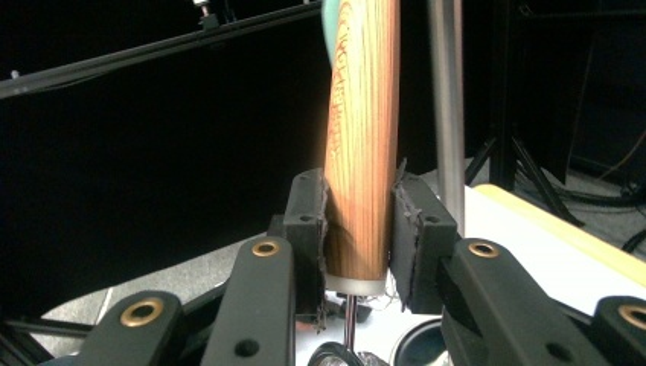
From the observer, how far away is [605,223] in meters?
1.31

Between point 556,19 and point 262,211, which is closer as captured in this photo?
point 556,19

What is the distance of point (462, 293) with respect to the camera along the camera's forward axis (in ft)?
0.21

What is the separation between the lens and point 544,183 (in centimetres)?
134.4

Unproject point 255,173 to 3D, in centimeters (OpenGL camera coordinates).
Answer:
(-26.2, 3.7, -129.4)

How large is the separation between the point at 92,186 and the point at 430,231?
1.30 m

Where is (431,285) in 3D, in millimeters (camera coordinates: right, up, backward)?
(26, -24, -78)

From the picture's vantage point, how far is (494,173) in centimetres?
154.7

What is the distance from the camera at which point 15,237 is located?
106.9 centimetres

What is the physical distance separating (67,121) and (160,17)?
1.387 feet

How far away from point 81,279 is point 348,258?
1.48 m

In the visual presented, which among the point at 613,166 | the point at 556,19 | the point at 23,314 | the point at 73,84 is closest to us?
the point at 73,84

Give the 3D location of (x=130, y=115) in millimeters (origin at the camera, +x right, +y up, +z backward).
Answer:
(-612, 214, -1049)

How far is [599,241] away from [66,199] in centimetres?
139.2

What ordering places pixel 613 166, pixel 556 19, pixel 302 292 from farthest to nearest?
1. pixel 613 166
2. pixel 556 19
3. pixel 302 292

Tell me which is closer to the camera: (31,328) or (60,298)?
(31,328)

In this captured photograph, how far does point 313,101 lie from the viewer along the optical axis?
1232mm

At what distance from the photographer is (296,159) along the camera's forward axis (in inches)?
52.12

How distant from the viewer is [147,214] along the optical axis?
1.22 metres

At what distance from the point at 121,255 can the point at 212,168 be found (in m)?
0.48

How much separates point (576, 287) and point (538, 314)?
18.46 inches

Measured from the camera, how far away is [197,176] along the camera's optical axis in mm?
1222

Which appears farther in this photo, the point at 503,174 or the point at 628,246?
the point at 503,174
